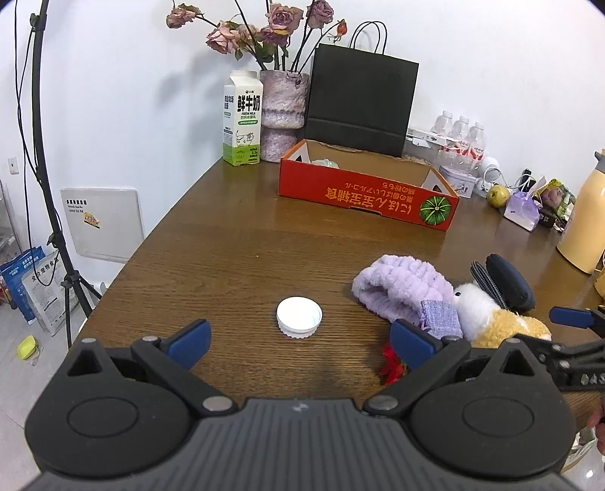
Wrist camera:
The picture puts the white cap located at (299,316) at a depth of 0.25 m.
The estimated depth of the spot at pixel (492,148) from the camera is 0.74 m.
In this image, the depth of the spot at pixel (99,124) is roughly 0.71 m.
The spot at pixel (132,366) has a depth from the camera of 0.08 m.
